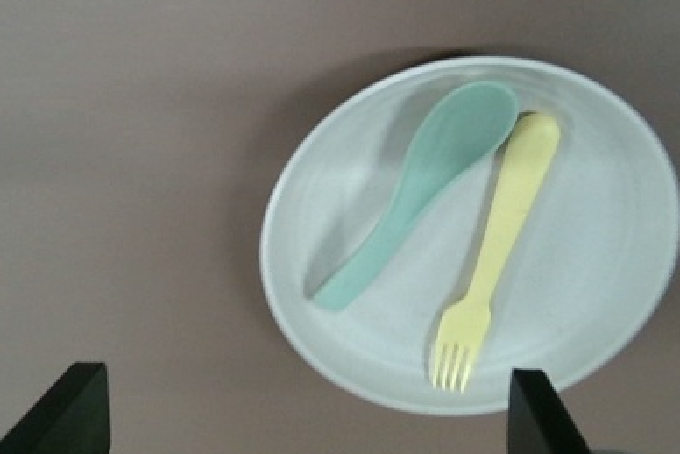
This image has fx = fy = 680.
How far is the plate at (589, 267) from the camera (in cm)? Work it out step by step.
Real span: about 19.9 cm
Edge pixels: (271, 306), (670, 162)
Span in the image = sqrt((670 - 271)^2 + (306 - 162)^2) = 424 px
Depth = focal length * real span / span in the image = 680 * 19.9 / 424 = 31.9 cm
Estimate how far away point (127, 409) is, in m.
0.39
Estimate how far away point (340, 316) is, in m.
0.36
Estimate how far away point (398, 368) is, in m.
0.37
